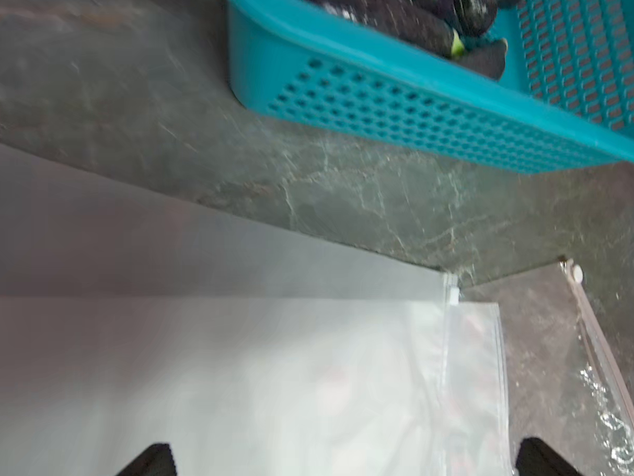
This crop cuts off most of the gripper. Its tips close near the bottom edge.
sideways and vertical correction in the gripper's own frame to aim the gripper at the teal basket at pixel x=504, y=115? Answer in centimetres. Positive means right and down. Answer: [7.2, -7.0]
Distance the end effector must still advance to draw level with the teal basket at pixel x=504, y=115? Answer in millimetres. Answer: 109
